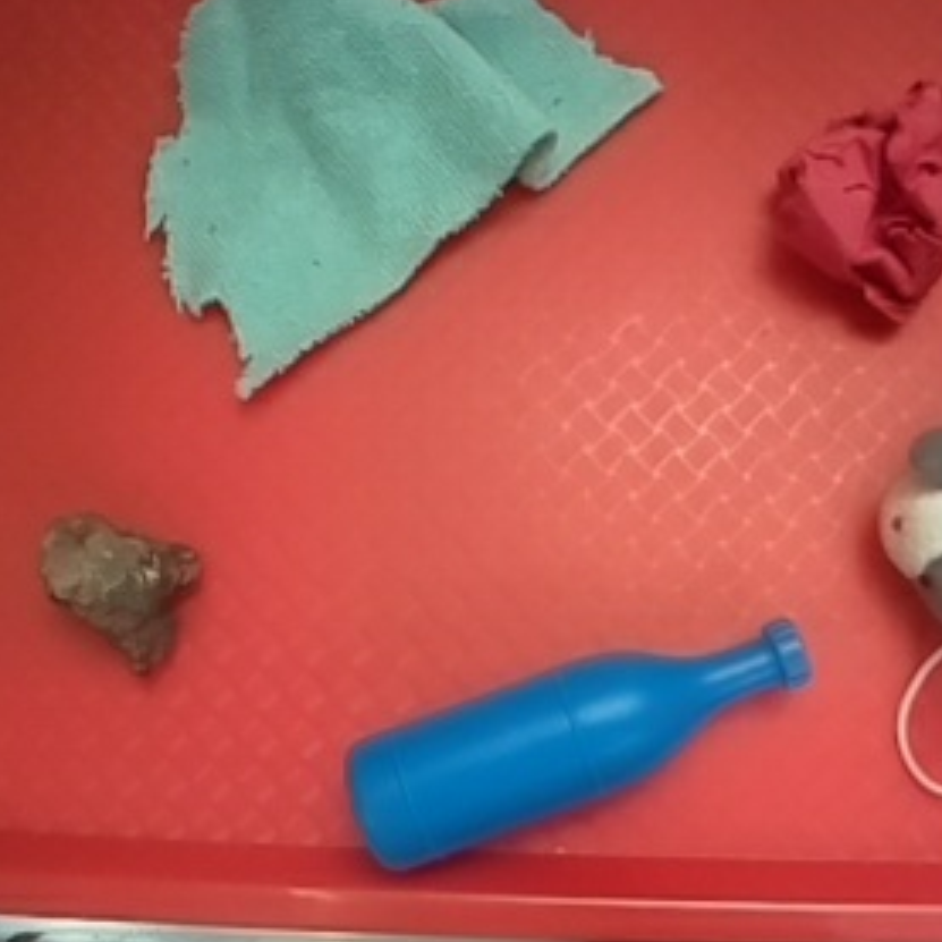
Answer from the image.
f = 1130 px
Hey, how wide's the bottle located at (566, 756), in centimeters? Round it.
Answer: 3 centimeters
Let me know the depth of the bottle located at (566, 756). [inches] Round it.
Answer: 10 inches
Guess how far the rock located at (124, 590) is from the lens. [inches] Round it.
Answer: 10 inches
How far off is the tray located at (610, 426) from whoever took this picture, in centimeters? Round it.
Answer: 28 centimeters
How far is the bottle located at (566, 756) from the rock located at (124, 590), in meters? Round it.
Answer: 0.11 meters
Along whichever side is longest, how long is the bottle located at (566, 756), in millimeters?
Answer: 109 millimeters
